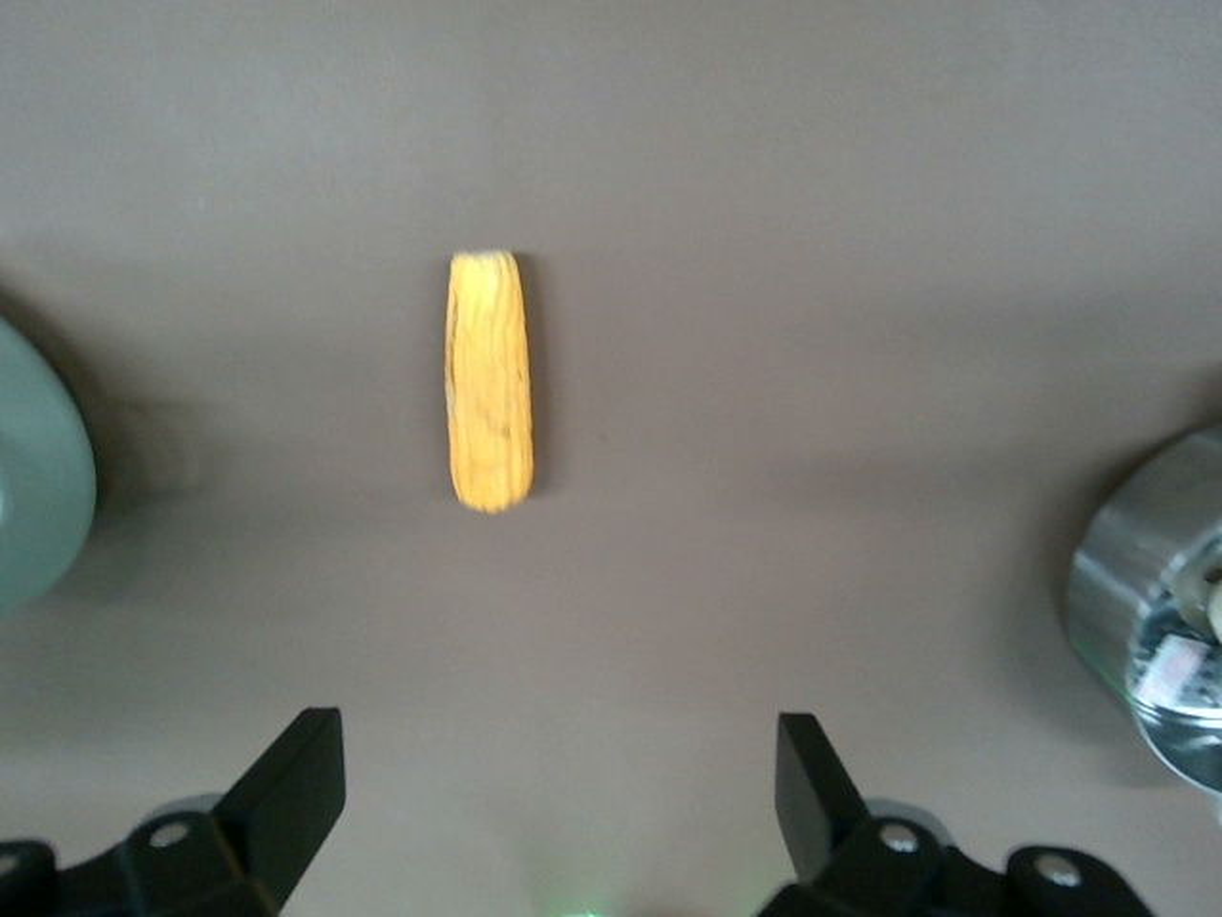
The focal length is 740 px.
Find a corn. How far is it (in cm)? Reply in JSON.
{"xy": [489, 383], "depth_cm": 43.6}
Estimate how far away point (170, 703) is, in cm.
59.5
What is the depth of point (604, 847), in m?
0.614
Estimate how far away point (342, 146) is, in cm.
43.1
